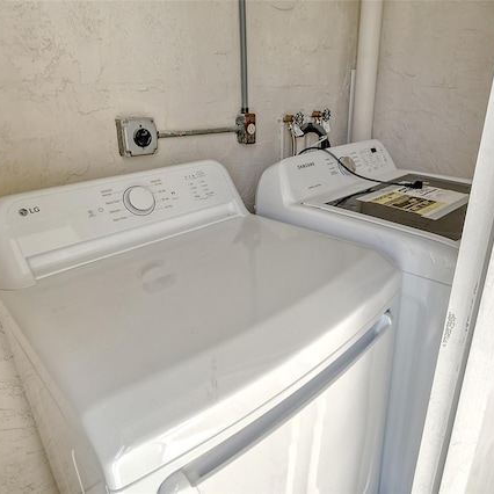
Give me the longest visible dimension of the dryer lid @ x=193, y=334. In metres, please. 0.661 m.
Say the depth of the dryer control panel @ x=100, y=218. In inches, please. About 45.2 in from the camera.
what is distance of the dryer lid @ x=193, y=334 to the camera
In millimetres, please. It's 810 mm away.
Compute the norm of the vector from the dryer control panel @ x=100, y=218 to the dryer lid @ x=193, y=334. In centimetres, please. About 48.3 cm, straight-line.
